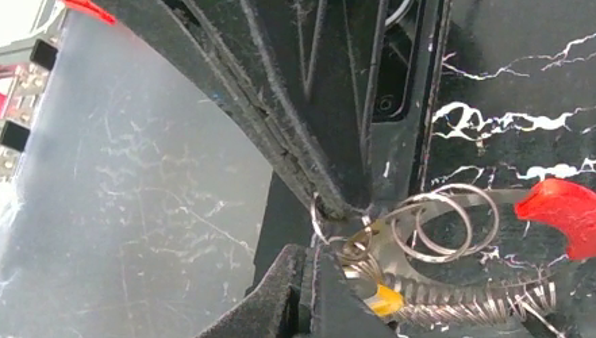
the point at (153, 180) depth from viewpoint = 0.55 meters
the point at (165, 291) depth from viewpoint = 0.49 meters
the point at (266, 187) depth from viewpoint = 0.47 meters
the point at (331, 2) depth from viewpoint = 0.18 meters
